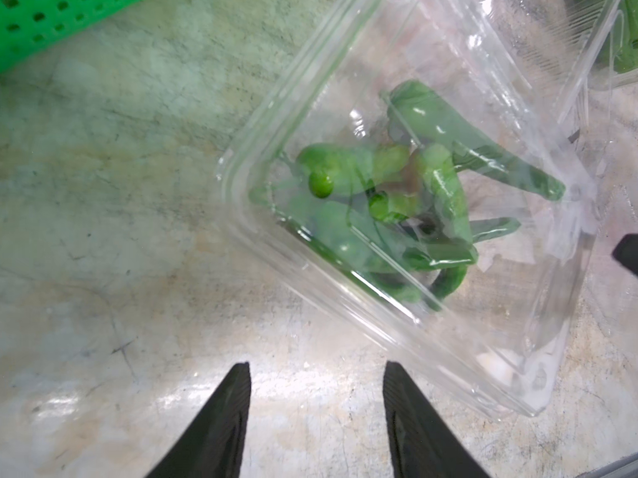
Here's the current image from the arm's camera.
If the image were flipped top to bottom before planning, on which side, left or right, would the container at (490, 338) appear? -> right
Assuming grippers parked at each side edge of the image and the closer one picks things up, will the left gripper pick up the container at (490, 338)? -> no
